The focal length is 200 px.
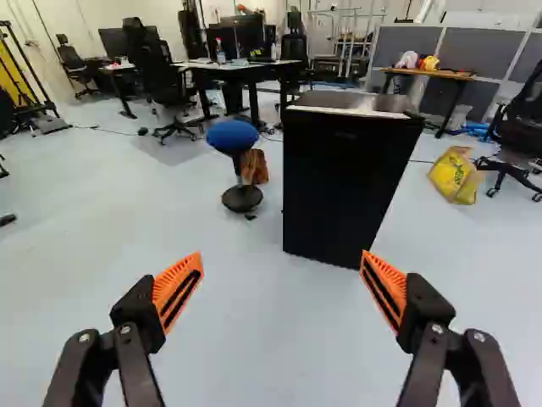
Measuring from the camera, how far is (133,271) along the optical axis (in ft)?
3.63

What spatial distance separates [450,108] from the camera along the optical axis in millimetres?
2468

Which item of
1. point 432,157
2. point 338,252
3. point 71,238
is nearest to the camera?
point 338,252

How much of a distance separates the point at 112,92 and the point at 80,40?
122.1cm

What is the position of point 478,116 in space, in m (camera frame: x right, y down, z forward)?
(2.628, -1.274, 2.598)

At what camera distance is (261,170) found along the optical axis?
5.549 ft

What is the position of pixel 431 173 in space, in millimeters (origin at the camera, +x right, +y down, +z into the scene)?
(1377, -356, 1818)

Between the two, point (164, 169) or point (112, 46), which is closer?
point (164, 169)

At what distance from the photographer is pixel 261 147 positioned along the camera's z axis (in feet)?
7.83

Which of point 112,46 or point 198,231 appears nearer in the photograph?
point 198,231

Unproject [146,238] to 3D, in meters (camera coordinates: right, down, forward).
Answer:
(-0.860, 0.169, 1.296)

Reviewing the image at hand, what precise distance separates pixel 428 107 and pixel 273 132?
2253mm

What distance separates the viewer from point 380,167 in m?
0.72

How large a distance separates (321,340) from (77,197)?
7.069 ft

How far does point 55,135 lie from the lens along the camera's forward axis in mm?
2885

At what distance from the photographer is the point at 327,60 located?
197.08 inches

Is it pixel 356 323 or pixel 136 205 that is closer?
pixel 356 323

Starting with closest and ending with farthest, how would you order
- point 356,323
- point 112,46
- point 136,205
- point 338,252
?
point 356,323 < point 338,252 < point 136,205 < point 112,46

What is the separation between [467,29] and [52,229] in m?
4.46

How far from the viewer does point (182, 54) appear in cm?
531.8

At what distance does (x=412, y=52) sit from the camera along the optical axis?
2457mm

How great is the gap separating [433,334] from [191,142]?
9.406 feet

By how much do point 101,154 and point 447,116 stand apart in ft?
13.89
